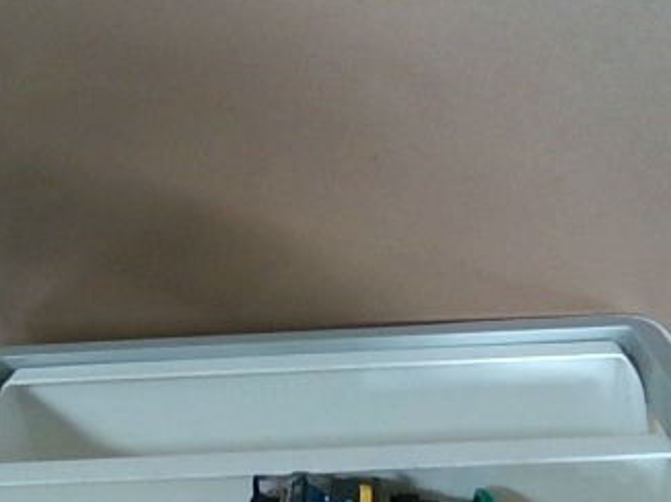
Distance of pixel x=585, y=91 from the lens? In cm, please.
29.2 centimetres
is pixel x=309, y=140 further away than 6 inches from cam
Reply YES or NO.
YES
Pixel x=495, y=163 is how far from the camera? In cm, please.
30.3 centimetres
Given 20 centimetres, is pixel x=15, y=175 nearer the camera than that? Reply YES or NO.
NO
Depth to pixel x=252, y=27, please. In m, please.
0.289 metres
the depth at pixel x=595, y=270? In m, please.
0.317 metres
